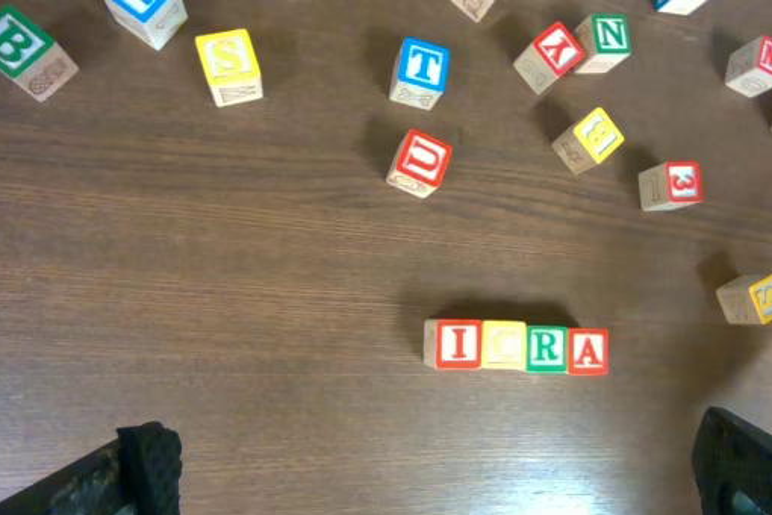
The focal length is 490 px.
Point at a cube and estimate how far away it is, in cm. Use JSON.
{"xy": [553, 53], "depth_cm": 34.0}
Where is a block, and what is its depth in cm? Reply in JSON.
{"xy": [8, 40], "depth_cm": 25.8}
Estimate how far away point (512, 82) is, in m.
0.36
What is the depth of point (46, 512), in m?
0.06
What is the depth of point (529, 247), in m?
0.36
